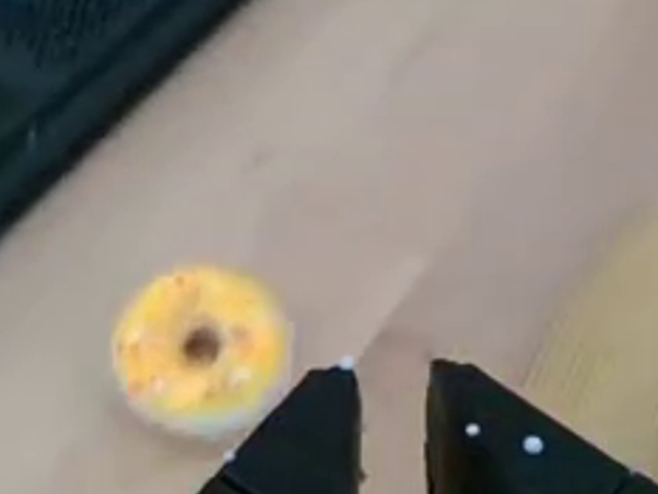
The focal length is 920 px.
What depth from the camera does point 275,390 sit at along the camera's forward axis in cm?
24.6

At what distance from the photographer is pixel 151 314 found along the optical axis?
24.7cm

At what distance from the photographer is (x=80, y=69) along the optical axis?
29.4cm

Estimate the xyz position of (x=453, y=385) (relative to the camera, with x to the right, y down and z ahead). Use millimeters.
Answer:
(13, 14, 97)

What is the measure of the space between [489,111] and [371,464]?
0.431 feet

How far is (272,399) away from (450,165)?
102 mm

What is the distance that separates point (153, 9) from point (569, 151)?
0.149 m

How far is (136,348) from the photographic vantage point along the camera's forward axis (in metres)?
0.242

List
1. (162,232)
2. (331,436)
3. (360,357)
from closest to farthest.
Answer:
(331,436) → (360,357) → (162,232)

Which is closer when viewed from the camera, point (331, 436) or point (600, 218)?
point (331, 436)

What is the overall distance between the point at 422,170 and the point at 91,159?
10.8 cm

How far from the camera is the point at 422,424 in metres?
0.252

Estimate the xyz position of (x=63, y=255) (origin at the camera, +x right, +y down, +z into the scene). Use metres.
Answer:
(-0.081, 0.003, 0.277)

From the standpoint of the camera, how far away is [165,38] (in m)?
0.312

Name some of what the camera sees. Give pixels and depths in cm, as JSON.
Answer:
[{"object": "loose yellow donut", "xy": [201, 345], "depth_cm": 24.4}]

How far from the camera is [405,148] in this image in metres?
0.303

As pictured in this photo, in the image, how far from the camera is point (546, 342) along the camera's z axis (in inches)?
10.43

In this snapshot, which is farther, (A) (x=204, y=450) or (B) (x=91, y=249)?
(B) (x=91, y=249)
